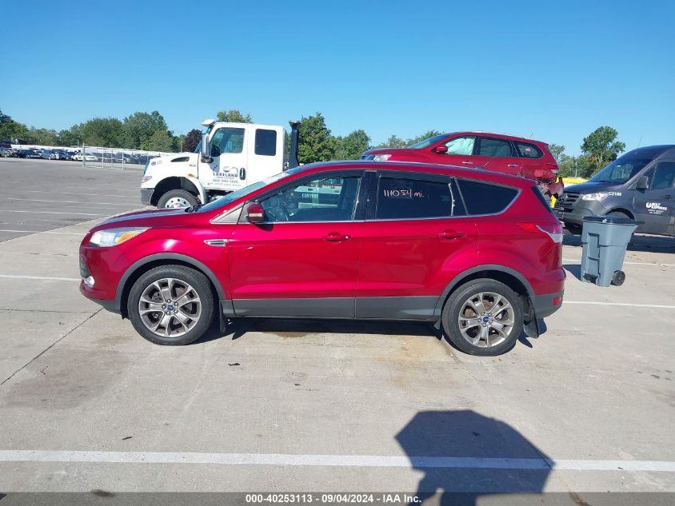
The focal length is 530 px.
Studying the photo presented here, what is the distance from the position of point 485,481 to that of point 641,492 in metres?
0.93

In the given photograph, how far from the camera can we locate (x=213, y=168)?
11.5 meters

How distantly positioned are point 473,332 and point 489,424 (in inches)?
57.0

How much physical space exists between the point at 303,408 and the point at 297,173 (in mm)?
2268

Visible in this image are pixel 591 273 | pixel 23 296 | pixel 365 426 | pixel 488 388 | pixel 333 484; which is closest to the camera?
pixel 333 484

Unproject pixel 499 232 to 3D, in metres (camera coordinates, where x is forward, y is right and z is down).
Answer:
(5.10, 1.56, -0.20)

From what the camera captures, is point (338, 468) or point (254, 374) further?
point (254, 374)

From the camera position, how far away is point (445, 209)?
516 cm

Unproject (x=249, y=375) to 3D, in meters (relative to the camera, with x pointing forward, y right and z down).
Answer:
(4.51, -0.75, 1.04)

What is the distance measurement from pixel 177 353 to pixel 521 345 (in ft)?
11.6

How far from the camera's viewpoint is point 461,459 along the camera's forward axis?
341cm

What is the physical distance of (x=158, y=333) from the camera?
5038 mm

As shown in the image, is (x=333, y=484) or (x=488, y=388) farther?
(x=488, y=388)

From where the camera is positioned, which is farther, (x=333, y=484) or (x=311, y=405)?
(x=311, y=405)

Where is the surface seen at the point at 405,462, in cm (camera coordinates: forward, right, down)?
(334, 43, 132)

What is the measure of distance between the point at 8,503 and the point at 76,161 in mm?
59210

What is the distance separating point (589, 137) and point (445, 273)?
74061 millimetres

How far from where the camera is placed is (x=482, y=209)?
520 cm

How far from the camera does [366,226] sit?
16.3 ft

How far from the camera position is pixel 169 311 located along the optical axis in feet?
16.4

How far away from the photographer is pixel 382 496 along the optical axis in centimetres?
299

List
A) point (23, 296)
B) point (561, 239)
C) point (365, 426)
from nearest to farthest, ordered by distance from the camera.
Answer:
point (365, 426) → point (561, 239) → point (23, 296)

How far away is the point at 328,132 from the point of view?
50.5m
